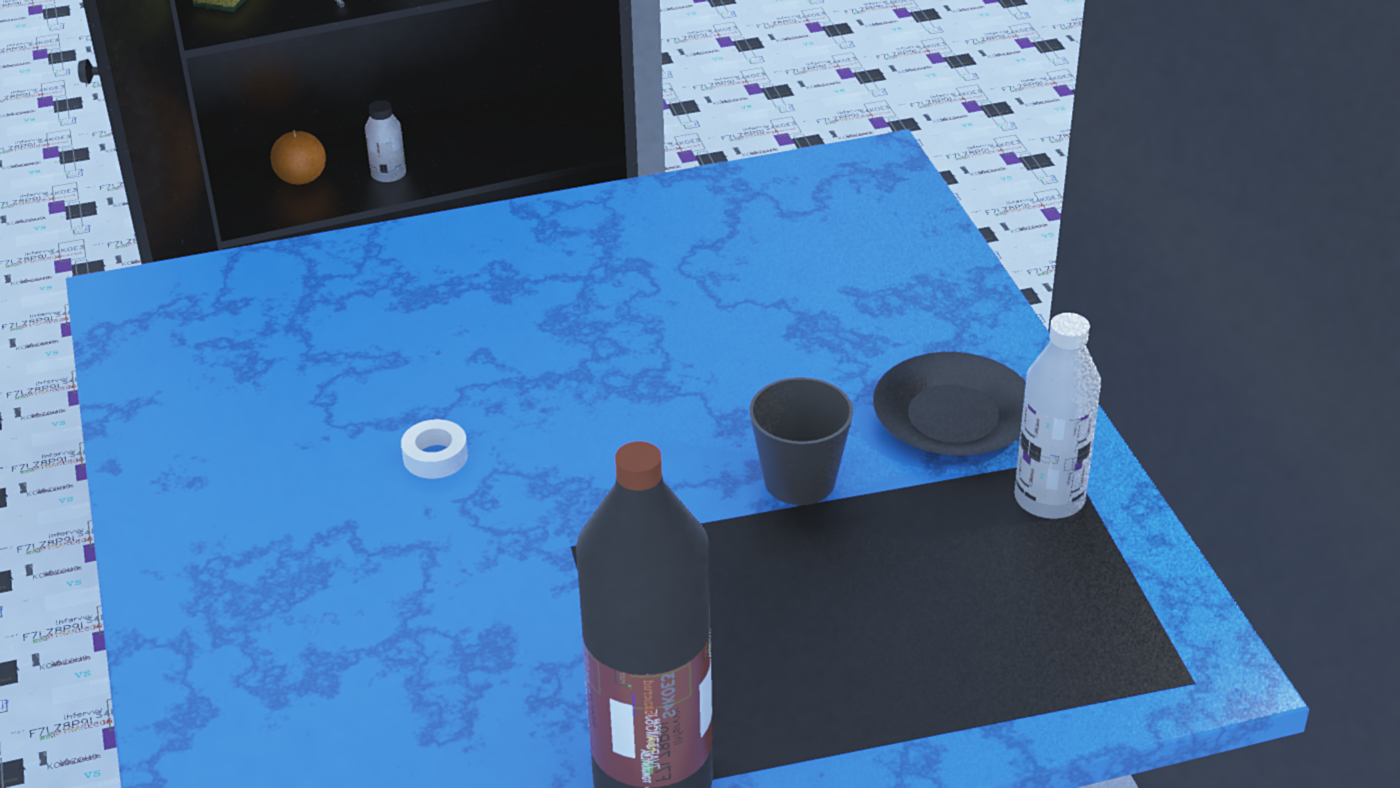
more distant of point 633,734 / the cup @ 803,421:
the cup @ 803,421
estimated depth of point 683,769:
5 ft
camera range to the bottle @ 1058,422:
6 ft
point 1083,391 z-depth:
6 ft
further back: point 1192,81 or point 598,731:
point 1192,81
